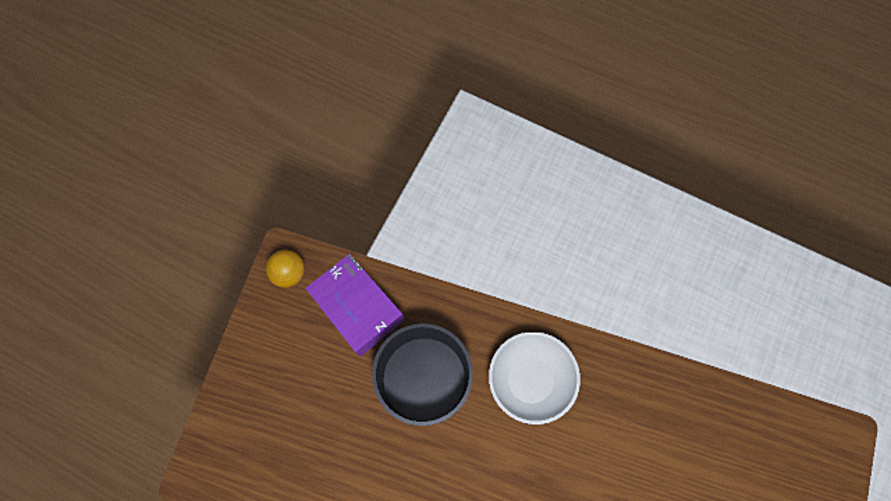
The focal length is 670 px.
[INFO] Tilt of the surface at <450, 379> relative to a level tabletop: 0 deg
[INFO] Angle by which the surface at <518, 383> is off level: 0 deg
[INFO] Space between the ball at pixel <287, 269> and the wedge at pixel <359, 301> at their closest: 12mm
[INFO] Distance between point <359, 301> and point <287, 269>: 81mm
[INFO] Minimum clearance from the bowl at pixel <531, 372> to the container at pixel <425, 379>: 18mm
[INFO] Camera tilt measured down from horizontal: 74 deg
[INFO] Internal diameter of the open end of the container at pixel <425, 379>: 89mm
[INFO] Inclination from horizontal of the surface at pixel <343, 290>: 21 deg
